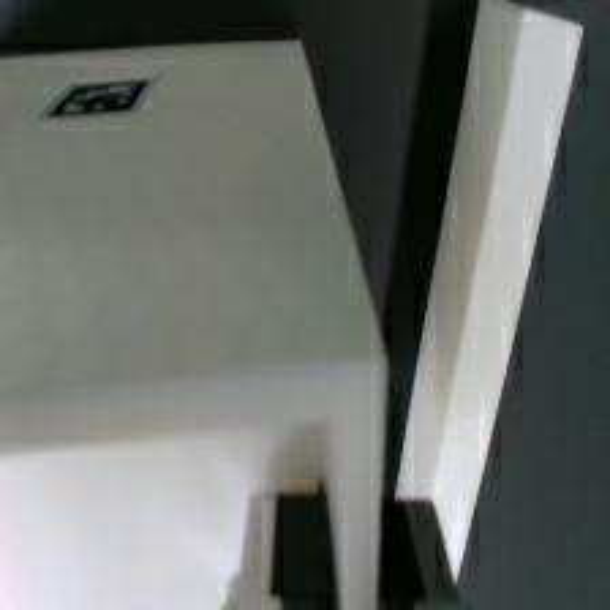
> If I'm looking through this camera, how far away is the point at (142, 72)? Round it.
0.13 m
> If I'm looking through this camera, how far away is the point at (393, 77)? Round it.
0.16 m
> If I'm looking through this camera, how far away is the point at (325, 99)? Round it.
0.16 m
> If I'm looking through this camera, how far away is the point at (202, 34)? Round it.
0.15 m
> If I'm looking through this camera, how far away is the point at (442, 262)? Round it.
0.18 m
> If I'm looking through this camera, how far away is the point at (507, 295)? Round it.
0.16 m
